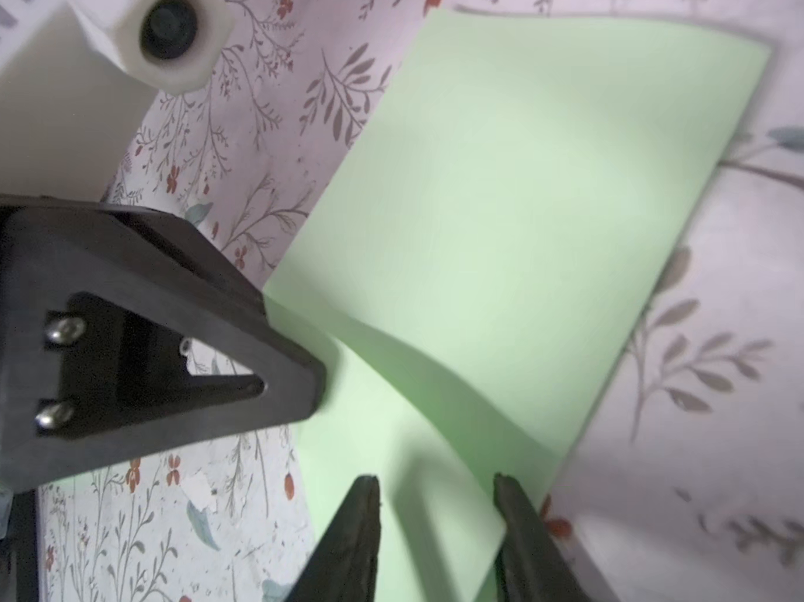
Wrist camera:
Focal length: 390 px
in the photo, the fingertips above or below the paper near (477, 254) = below
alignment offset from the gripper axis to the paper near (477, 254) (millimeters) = 13 to the right, 43 up
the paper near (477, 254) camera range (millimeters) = 110
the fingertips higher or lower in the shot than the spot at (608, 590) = higher
